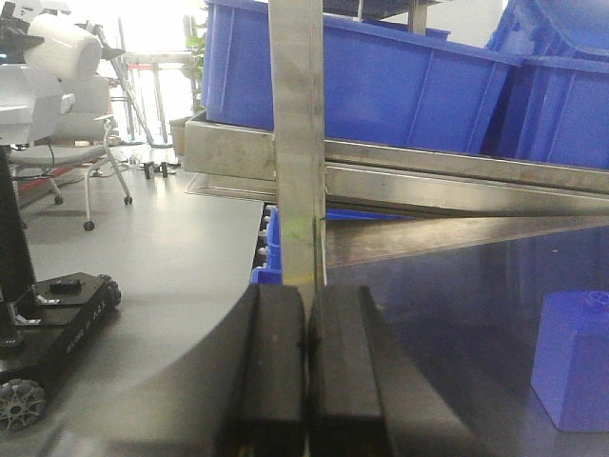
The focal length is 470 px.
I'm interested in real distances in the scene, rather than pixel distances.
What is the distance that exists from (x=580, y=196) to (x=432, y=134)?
21.5 centimetres

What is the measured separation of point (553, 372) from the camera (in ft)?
0.915

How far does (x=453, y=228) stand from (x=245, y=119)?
305 mm

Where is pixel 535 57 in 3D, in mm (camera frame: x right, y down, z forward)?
(335, -208, 655)

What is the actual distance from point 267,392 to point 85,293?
4.819 feet

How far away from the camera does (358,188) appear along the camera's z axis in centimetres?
61.2

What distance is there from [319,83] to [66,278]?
1.368 m

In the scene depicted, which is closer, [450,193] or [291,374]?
[291,374]

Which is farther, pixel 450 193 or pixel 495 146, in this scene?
pixel 495 146

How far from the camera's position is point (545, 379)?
0.938 ft

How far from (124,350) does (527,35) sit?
1248 mm

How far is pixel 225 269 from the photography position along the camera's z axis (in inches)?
74.01

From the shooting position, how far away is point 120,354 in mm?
1335

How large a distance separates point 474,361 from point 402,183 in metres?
0.320

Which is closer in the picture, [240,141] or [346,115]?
[240,141]

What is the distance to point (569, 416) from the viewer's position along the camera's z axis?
0.266m

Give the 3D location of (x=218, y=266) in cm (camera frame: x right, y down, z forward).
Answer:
(-30.1, 23.6, 191.0)

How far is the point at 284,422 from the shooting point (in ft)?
0.236

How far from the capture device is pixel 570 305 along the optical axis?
0.274m

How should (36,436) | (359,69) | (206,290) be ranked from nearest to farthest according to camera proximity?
(359,69)
(36,436)
(206,290)

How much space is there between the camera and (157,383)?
0.073 meters

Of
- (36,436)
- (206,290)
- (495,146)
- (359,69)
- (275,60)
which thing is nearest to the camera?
(275,60)

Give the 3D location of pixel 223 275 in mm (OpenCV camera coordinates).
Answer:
(-269, 263, 1826)
